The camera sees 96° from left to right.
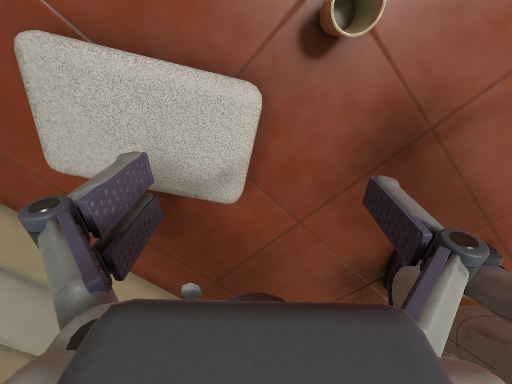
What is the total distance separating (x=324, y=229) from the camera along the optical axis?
528 millimetres

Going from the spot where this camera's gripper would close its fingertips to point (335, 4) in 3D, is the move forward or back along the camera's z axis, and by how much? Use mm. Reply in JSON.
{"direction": "forward", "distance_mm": 177}

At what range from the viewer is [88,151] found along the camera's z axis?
37.1 centimetres

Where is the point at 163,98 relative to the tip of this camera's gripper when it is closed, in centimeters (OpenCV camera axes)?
(-13.4, -13.1, 19.5)

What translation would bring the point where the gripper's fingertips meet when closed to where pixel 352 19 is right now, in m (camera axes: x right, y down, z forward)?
(0.132, -0.237, 0.186)

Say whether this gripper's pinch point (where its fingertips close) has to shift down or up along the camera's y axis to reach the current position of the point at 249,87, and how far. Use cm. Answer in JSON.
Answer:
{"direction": "up", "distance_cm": 14.9}

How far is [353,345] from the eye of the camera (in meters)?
0.02

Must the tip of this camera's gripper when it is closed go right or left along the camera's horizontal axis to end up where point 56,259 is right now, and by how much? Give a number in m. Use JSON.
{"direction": "left", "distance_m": 0.056}

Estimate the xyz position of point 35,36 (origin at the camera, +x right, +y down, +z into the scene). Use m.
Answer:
(-0.290, -0.204, 0.301)

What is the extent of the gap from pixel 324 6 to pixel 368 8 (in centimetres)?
5.3

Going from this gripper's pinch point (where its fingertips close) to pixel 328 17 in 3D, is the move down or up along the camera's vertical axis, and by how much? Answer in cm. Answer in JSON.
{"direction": "up", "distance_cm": 20.6}

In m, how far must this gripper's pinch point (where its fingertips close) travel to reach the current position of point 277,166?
0.32

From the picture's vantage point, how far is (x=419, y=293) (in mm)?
65

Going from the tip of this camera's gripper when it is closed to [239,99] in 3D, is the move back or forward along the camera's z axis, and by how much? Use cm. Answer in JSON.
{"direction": "forward", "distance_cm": 19.6}

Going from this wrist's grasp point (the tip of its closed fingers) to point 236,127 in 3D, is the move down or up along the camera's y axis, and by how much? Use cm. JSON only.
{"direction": "up", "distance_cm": 9.6}

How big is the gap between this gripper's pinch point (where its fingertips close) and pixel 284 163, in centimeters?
31.9

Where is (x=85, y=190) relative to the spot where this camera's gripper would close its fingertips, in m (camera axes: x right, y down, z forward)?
(-0.068, 0.002, -0.045)

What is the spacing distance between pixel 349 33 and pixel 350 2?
0.217ft

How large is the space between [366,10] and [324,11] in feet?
0.17

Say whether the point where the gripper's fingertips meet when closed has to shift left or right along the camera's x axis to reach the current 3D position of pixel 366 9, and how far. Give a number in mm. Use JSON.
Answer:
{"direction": "right", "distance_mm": 136}
